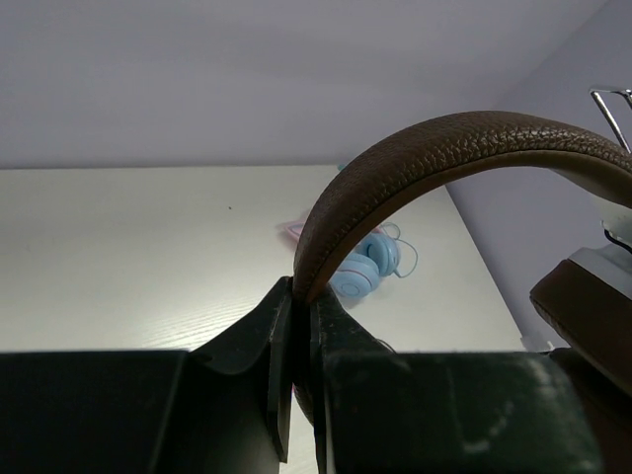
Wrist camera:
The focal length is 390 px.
the headphones located at (444, 148) depth (from camera)	106 millimeters
closest to lens, pixel (310, 266) or pixel (191, 206)	Pixel (310, 266)
sensor-to-pixel (427, 278) distance	835 millimeters
